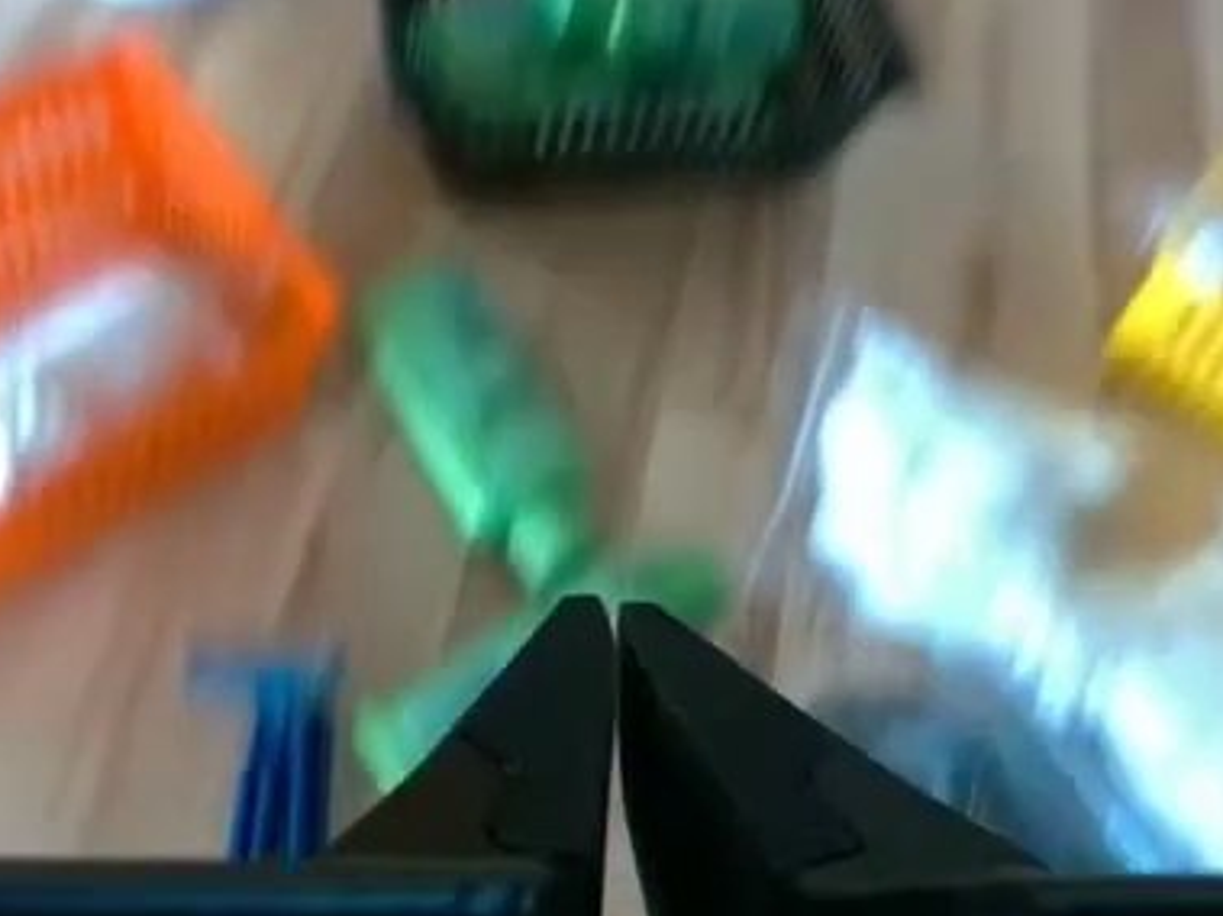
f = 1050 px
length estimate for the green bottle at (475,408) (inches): 3.8
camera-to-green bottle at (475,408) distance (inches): 11.0
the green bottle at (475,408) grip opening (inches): 1.6
